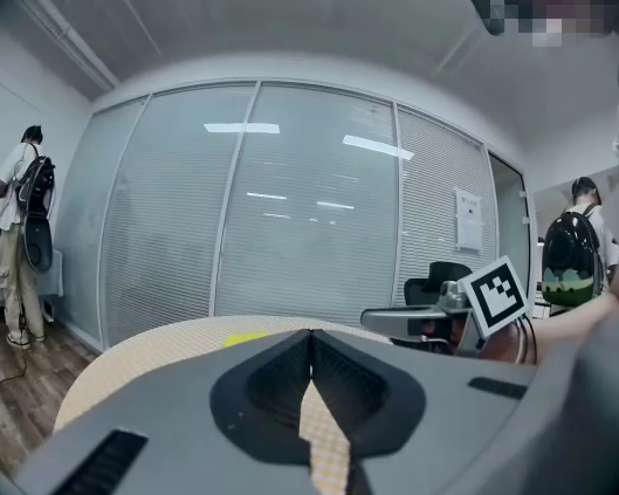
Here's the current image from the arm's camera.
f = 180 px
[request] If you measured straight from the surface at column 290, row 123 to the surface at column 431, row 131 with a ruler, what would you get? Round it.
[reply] 117 cm
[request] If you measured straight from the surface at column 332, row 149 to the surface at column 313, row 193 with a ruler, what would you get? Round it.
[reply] 35 cm
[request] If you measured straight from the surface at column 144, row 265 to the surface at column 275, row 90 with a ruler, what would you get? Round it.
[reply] 158 cm
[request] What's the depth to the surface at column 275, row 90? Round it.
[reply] 106 cm
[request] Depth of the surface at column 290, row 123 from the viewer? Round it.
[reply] 105 cm
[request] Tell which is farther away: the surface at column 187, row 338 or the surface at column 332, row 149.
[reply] the surface at column 332, row 149
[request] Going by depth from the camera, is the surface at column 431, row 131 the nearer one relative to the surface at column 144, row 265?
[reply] no
